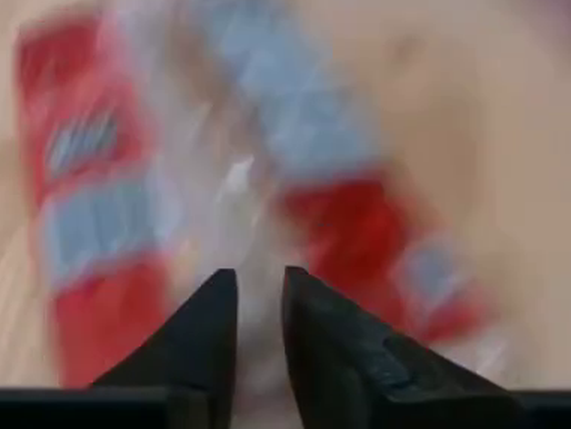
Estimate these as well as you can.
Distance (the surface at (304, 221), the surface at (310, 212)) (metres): 0.004
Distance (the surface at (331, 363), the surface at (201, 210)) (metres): 0.084
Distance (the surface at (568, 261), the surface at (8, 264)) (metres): 0.160
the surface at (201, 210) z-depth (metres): 0.147
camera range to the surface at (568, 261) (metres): 0.147
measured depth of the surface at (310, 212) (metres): 0.150
